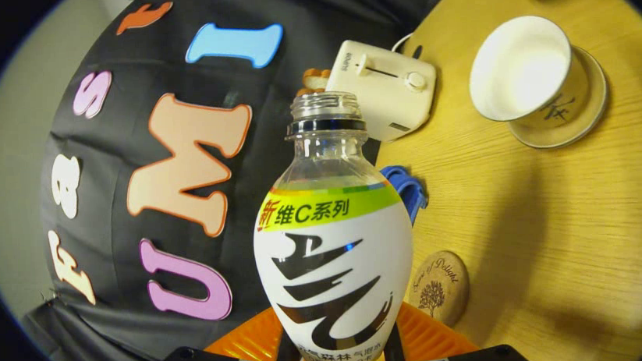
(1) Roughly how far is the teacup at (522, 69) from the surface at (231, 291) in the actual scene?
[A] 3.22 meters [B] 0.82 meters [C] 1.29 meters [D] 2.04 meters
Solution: B
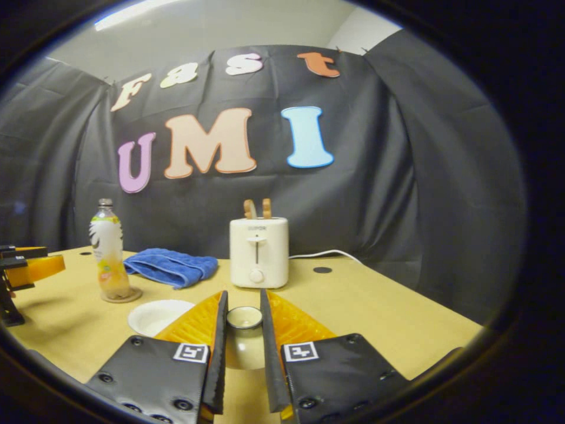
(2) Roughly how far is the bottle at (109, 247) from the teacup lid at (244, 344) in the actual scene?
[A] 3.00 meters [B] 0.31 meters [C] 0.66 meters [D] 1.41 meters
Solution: B
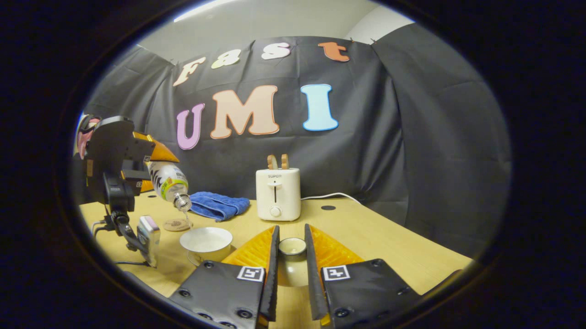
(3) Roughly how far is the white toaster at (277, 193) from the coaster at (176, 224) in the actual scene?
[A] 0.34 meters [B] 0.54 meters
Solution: A
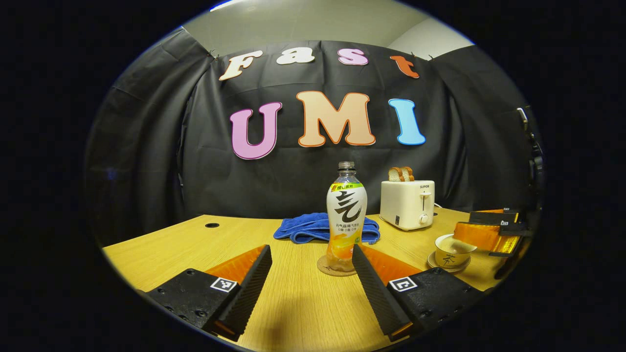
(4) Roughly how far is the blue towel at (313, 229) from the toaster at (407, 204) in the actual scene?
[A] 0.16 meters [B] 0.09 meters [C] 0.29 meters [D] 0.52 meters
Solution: C
